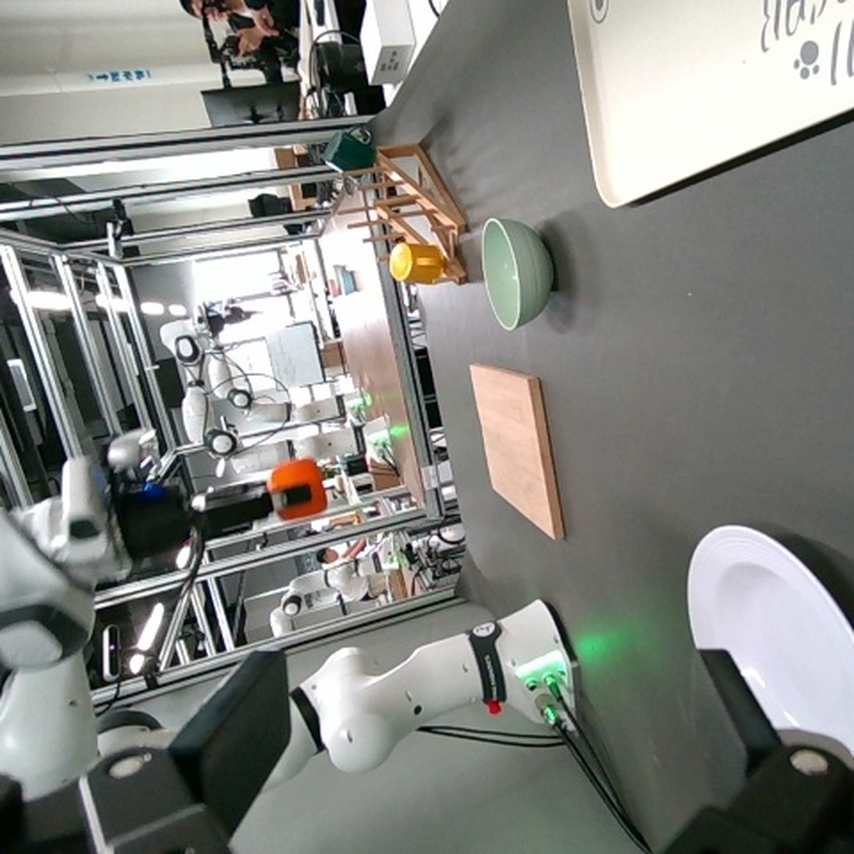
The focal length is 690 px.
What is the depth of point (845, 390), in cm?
41.7
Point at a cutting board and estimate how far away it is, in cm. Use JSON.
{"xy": [507, 395], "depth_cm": 105.5}
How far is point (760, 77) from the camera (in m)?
0.42
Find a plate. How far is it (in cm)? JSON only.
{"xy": [760, 605], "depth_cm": 54.3}
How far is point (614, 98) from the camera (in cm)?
59.0
